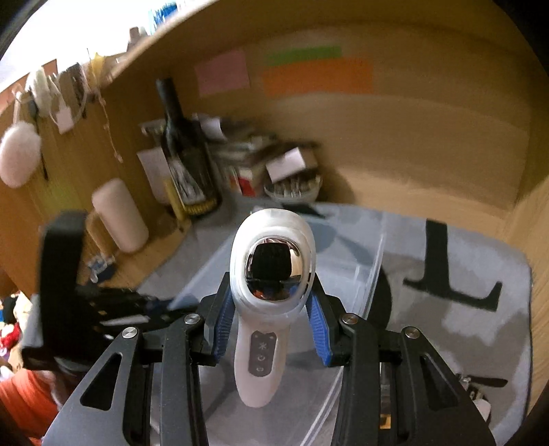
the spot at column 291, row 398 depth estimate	14.9 cm
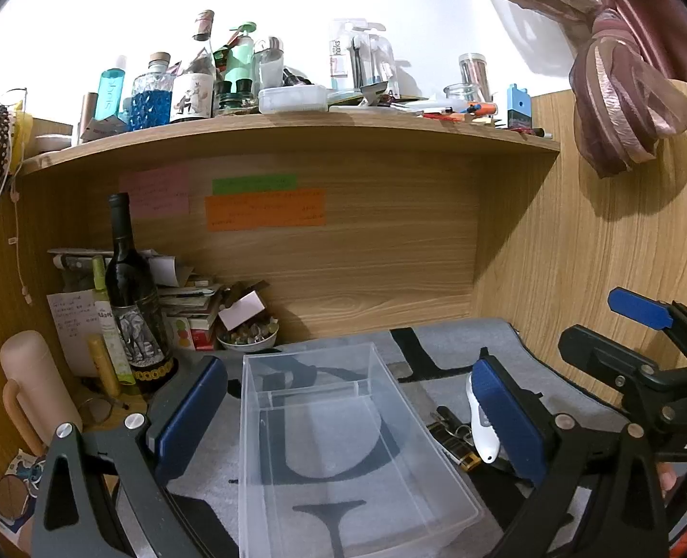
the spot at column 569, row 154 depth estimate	29.8 cm
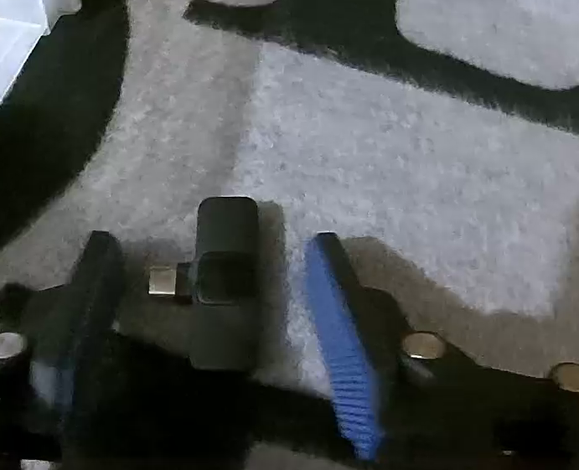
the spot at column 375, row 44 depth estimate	16.1 cm
